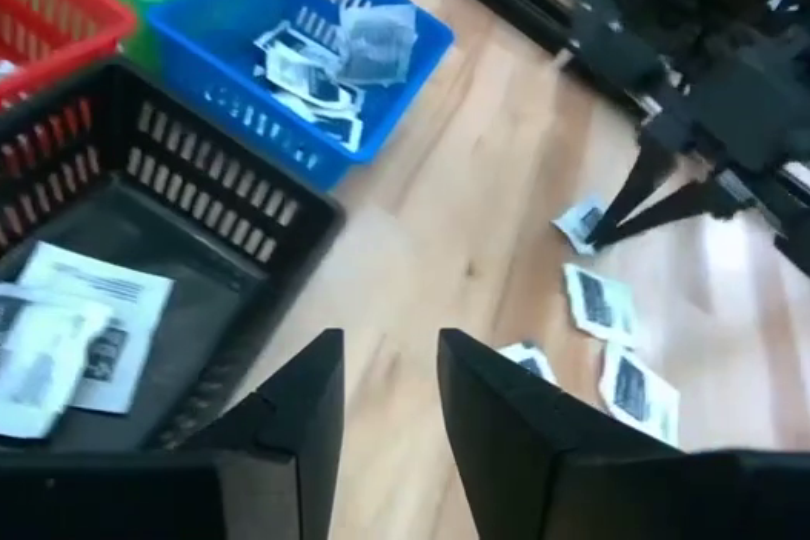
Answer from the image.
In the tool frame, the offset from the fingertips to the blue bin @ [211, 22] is 8.0 centimetres to the left, 8.6 centimetres up and 18.0 centimetres forward.
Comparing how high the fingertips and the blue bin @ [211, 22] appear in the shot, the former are lower.
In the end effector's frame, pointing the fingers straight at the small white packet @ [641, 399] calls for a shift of 16.0 centimetres to the right and 11.5 centimetres down.
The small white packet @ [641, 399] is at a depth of 28.8 centimetres.
